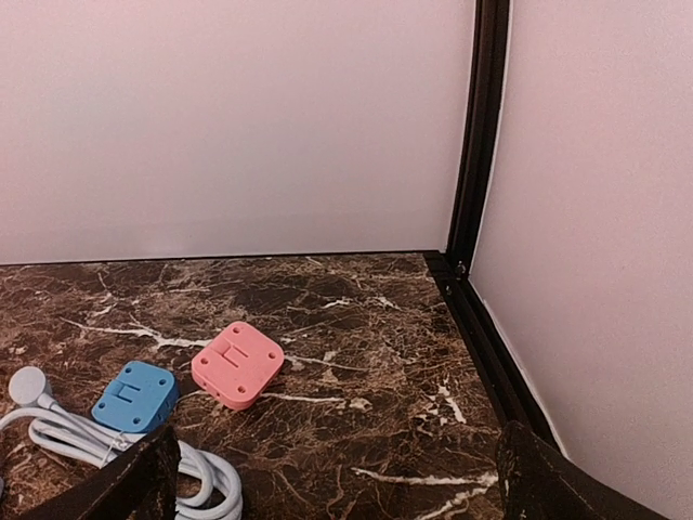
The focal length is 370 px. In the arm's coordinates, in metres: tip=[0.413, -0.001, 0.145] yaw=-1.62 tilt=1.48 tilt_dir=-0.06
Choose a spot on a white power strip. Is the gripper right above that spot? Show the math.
White power strip: pixel (70, 436)
Going straight down, the gripper lands: below the image
Offset right in the image ≈ -0.184 m
Offset up in the image ≈ 0.049 m
Image right, in the arm's axes = (cos(yaw), sin(yaw)) = (cos(-1.62), sin(-1.62)) = (-0.049, -0.999)
Image up, in the arm's axes = (-sin(yaw), cos(yaw)) = (0.999, -0.049)
Move = offset right * image right + offset up * image up = -0.184 * (-0.049, -0.999) + 0.049 * (0.999, -0.049) = (0.058, 0.181) m
Goal = tip + move = (0.413, -0.001) + (0.058, 0.181) = (0.471, 0.180) m
Length of the move = sqrt(0.058^2 + 0.181^2) = 0.190 m
Lined up (within 0.02 m)? 0.190 >= 0.02, so no
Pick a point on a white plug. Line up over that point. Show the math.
White plug: pixel (29, 385)
Going straight down, the gripper lands: below the image
Offset right in the image ≈ -0.242 m
Offset up in the image ≈ 0.078 m
Image right, in the arm's axes = (cos(yaw), sin(yaw)) = (cos(-1.62), sin(-1.62)) = (-0.049, -0.999)
Image up, in the arm's axes = (-sin(yaw), cos(yaw)) = (0.999, -0.049)
Move = offset right * image right + offset up * image up = -0.242 * (-0.049, -0.999) + 0.078 * (0.999, -0.049) = (0.090, 0.238) m
Goal = tip + move = (0.413, -0.001) + (0.090, 0.238) = (0.503, 0.237) m
Length of the move = sqrt(0.090^2 + 0.238^2) = 0.254 m
Lined up before the move (within 0.02 m)? 0.254 >= 0.02, so no
